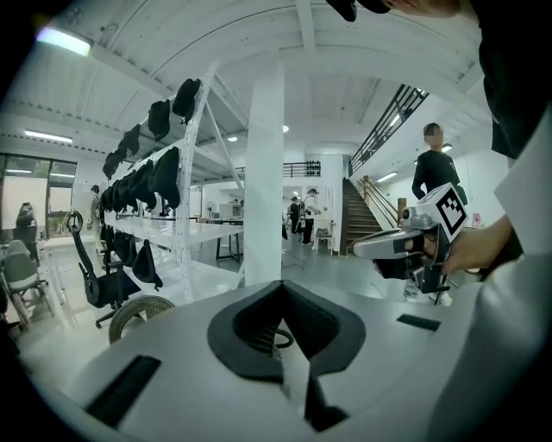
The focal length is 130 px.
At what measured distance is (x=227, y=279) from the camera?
0.944 meters

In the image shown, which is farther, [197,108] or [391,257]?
[197,108]

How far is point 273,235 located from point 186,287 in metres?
0.569

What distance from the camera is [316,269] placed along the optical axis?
1.970 metres

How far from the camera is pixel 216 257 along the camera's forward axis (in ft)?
7.243

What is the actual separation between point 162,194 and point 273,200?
1.981ft

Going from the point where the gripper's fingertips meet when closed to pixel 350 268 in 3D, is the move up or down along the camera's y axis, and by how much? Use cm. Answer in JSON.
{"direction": "down", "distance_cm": 77.1}

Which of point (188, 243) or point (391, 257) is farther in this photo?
point (188, 243)

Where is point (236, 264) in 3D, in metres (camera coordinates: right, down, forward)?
(-0.681, 0.754, 2.065)

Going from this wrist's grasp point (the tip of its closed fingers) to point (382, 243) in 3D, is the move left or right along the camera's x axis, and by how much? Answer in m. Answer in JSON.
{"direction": "right", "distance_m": 0.140}

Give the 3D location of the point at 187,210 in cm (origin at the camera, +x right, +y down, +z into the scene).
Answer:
(-35.6, -3.7, 45.6)

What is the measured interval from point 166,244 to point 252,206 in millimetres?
544

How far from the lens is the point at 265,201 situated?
0.841 metres

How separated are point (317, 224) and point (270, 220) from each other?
238.8 centimetres

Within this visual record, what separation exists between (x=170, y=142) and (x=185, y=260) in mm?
1286

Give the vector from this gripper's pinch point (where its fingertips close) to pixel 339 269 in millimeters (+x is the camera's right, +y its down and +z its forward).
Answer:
(1007, 770, 1833)

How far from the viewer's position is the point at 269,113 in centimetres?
81.9

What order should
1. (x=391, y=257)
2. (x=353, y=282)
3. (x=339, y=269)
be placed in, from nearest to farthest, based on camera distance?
(x=391, y=257), (x=353, y=282), (x=339, y=269)

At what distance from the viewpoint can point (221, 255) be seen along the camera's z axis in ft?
7.425

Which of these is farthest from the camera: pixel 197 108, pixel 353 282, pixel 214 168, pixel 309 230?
pixel 309 230

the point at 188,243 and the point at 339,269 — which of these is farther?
the point at 339,269

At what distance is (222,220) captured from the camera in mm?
2065

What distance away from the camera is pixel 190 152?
440 mm

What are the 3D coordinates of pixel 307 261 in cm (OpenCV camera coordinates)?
(55.8, 77.2, 232.5)

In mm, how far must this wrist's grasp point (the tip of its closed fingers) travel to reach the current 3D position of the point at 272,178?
796

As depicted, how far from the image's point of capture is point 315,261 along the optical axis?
233.7 cm

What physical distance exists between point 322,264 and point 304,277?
60.1cm
